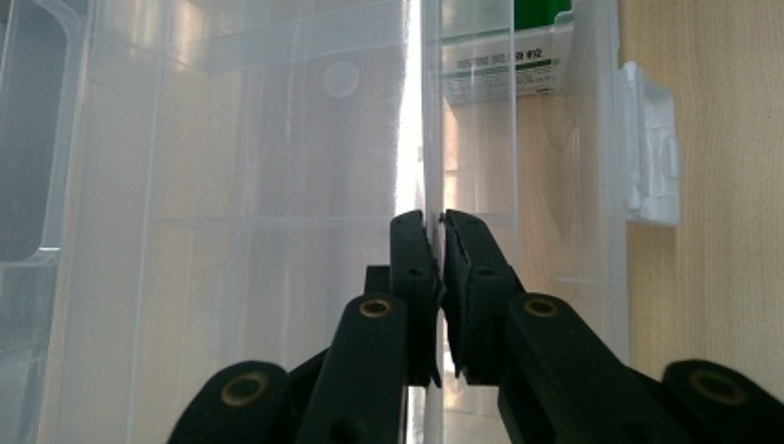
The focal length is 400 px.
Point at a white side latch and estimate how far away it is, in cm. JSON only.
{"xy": [640, 141], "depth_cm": 16.3}
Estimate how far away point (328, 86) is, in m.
0.21
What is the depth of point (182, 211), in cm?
23.4
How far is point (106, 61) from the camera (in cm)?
25.0
